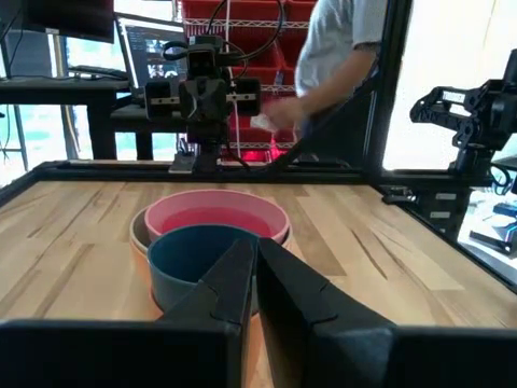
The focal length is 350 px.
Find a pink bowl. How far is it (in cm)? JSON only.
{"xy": [199, 206], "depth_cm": 43.7}
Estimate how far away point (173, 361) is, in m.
0.04
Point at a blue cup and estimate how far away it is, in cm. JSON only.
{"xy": [187, 249], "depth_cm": 25.2}
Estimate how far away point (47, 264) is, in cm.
43.9
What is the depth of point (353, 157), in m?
0.91
